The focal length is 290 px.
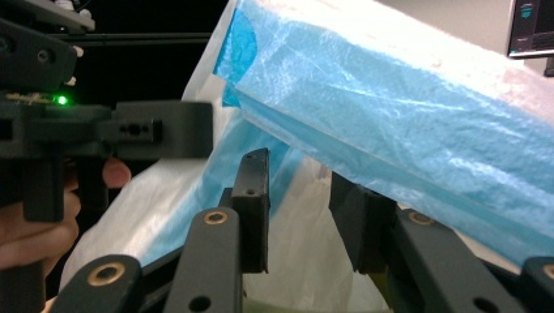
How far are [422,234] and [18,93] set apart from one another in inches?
7.17

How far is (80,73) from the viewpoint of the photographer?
3.019 ft

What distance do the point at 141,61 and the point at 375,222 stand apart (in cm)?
113.8

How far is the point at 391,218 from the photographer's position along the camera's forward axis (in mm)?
78

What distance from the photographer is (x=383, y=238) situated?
0.261ft

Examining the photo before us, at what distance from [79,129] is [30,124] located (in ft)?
0.047

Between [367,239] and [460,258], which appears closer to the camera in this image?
[460,258]

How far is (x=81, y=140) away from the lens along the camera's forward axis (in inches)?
4.27

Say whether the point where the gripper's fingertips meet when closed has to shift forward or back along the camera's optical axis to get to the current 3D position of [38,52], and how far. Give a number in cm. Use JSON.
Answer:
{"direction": "forward", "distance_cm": 2.9}

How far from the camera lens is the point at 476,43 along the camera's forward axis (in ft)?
4.693

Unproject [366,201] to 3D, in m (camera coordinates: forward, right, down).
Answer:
(0.077, 0.025, 0.012)

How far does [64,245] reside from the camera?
15.0cm

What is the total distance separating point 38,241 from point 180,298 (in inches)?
5.26

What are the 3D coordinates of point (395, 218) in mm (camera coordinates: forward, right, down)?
(76, 32, 17)

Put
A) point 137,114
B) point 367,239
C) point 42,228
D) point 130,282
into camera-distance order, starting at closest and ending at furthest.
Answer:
point 130,282
point 367,239
point 137,114
point 42,228

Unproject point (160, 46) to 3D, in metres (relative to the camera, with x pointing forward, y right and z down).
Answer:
(1.051, -0.432, -0.409)

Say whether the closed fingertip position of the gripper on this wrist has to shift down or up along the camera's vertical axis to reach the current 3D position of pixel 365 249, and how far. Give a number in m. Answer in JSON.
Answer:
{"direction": "down", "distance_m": 0.020}

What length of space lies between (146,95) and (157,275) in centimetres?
114.8

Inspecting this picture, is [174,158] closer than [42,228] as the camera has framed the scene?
Yes

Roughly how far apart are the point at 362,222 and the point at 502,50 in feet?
5.821

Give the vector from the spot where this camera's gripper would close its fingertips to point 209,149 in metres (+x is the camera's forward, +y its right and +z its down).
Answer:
(0.006, -0.037, -0.009)

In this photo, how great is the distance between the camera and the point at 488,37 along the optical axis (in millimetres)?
1396

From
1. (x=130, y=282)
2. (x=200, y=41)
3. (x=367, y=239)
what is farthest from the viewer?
(x=200, y=41)

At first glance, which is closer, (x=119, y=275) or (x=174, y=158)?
(x=119, y=275)

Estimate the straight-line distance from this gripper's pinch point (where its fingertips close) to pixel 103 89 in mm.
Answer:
1080

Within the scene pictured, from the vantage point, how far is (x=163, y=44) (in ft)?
3.476

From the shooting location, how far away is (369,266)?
8.2cm
